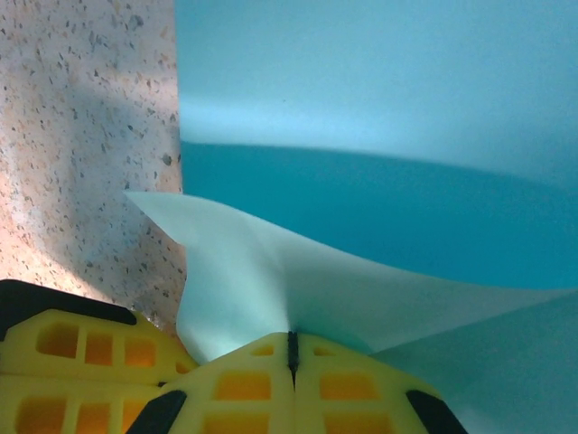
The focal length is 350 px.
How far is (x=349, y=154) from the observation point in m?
0.073

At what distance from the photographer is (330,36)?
68 millimetres

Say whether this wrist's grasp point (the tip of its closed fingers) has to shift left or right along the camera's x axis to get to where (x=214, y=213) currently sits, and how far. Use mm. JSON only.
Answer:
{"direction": "left", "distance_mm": 22}

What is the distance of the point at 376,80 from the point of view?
0.066 meters

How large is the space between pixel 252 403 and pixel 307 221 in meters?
0.040

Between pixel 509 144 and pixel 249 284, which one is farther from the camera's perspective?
pixel 249 284

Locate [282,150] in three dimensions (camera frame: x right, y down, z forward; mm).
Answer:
(-2, -16, 81)

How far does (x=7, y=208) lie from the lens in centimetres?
17.0

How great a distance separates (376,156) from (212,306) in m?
0.068

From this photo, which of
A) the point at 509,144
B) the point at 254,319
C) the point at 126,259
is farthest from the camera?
the point at 126,259

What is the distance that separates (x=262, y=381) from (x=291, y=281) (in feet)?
0.084

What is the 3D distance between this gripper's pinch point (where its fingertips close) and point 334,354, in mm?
19

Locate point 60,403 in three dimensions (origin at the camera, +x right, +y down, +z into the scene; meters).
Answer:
(-0.054, 0.043, 0.083)

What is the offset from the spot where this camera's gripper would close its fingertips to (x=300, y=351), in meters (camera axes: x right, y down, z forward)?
(0.001, -0.005, -0.014)

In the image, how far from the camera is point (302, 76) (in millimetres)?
73

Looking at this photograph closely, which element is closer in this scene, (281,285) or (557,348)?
(557,348)

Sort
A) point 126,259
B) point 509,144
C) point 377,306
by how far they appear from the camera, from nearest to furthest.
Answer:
point 509,144, point 377,306, point 126,259

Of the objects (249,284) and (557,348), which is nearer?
(557,348)

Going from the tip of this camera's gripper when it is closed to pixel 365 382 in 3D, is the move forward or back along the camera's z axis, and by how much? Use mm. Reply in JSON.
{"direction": "back", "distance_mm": 23}

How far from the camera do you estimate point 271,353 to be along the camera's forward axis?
0.261 feet

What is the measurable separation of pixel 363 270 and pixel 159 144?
0.222 ft

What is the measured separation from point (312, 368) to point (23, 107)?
0.147 metres

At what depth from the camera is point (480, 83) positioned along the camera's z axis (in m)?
0.058

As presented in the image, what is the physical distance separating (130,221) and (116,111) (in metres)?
0.036

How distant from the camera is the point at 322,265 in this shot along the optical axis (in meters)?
0.082

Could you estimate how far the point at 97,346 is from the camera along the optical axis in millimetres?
100

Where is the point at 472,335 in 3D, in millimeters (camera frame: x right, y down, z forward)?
(36, 23, 69)
